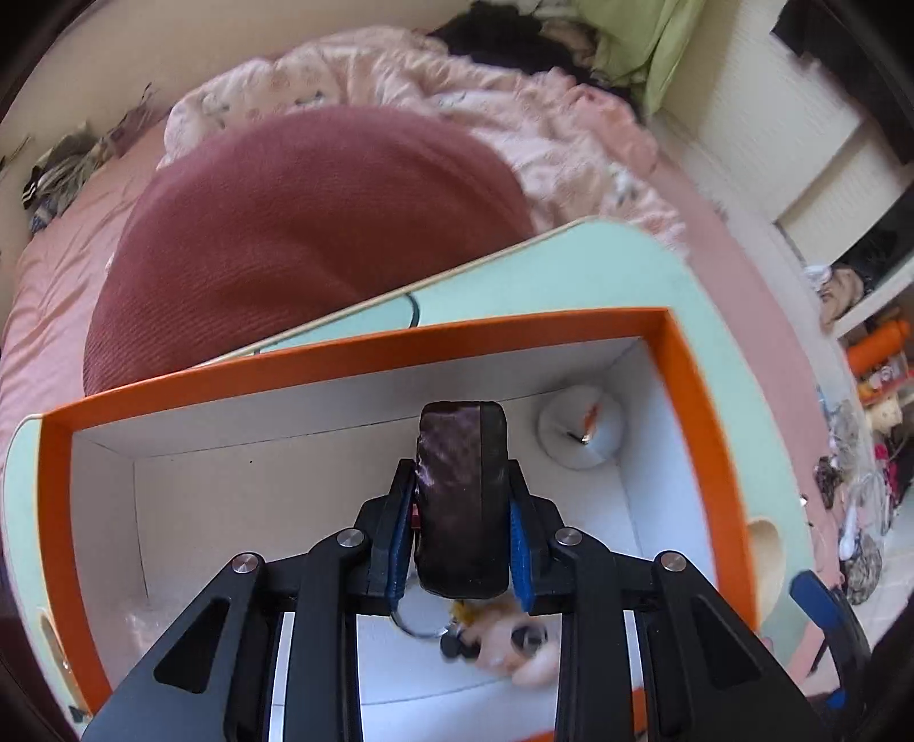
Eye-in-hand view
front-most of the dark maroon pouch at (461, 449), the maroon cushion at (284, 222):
The dark maroon pouch
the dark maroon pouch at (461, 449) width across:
3 centimeters
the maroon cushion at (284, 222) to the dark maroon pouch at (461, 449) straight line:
14 centimeters
